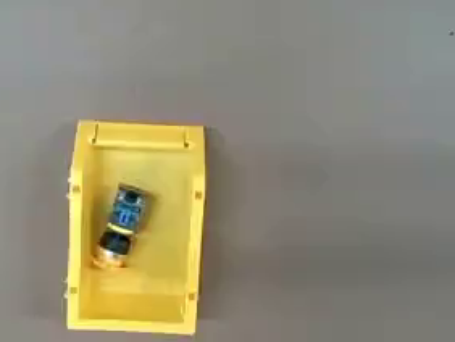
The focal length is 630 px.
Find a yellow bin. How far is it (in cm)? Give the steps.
Location: (146, 296)
Opposite edges: (130, 329), (140, 125)
Apparent size = √((140 − 130)² + (329 − 125)²) = 204 px
Real size ≈ 18.3 cm
Depth = focal length × real size ÷ apparent size = 630 × 18.3 ÷ 204 = 56.5 cm
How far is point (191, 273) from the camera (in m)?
0.542
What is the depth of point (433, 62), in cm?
57.9
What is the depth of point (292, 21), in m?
0.570
